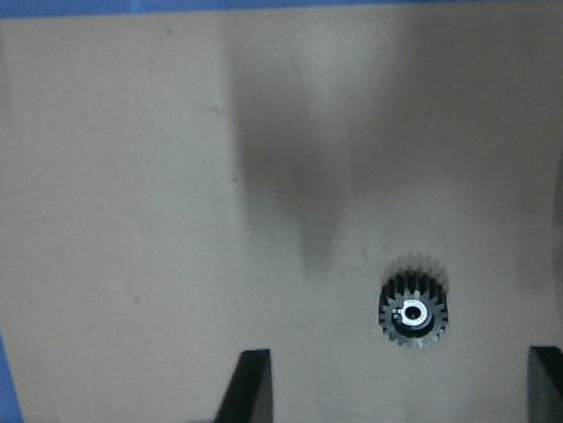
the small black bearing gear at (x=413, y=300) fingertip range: 3.6 centimetres
